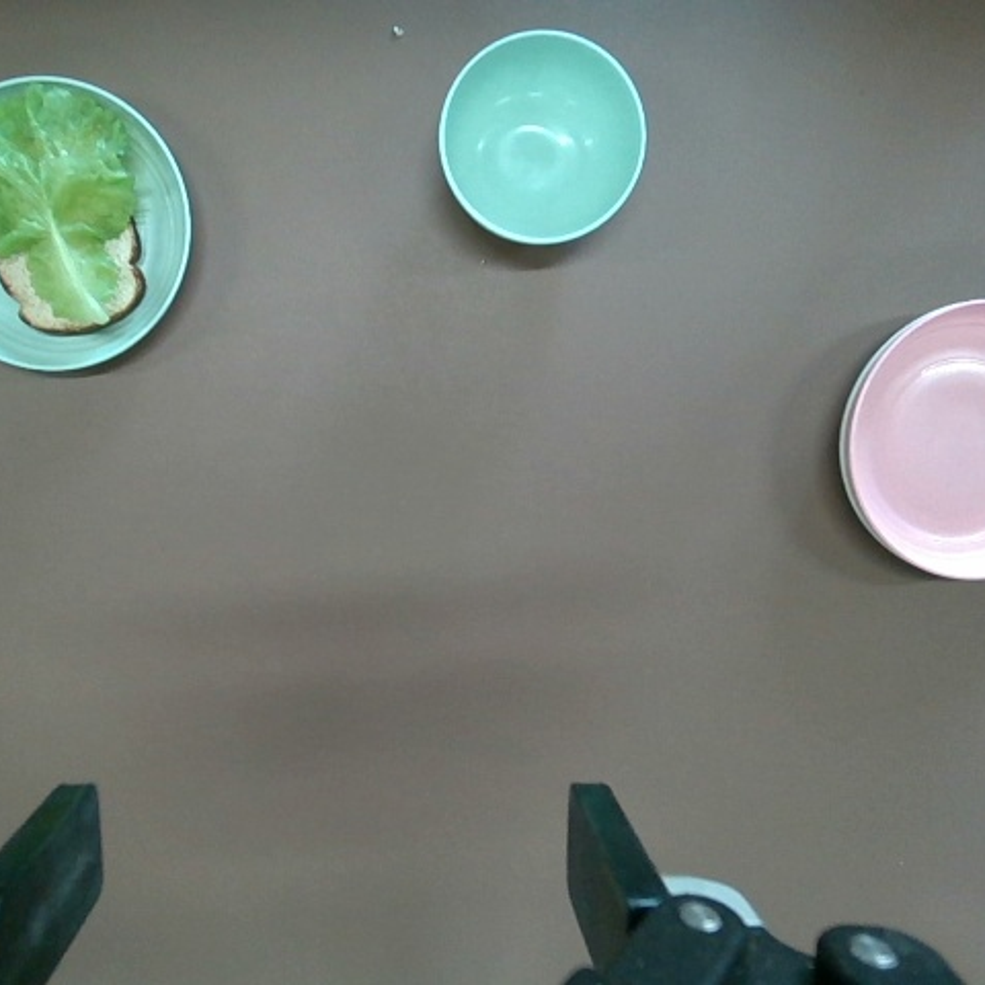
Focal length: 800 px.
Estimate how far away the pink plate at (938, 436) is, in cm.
56.3
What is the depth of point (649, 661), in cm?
59.9
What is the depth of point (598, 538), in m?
0.590
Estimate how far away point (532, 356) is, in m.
0.577
